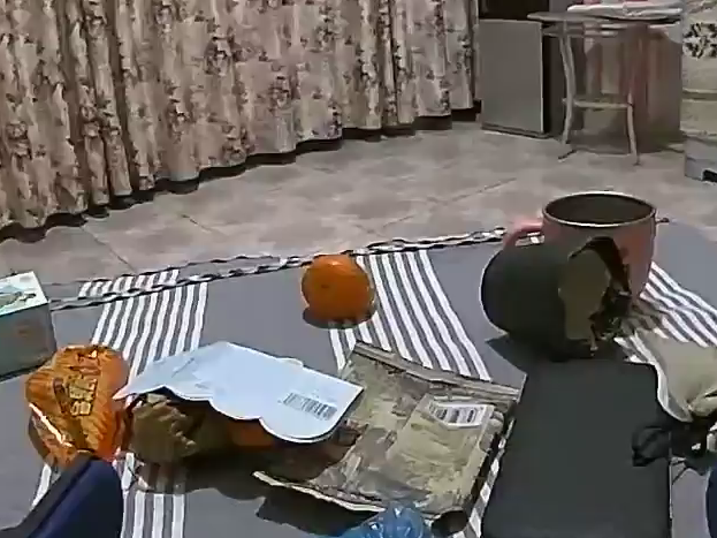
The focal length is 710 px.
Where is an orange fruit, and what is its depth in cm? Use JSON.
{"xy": [337, 288], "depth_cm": 48.3}
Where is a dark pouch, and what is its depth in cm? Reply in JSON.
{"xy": [555, 297], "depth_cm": 39.2}
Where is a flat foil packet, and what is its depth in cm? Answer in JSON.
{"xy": [412, 444], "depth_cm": 33.4}
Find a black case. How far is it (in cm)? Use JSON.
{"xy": [584, 464], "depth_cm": 30.7}
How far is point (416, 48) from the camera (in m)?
2.988
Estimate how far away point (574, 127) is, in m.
2.855
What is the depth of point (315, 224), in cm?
211.6
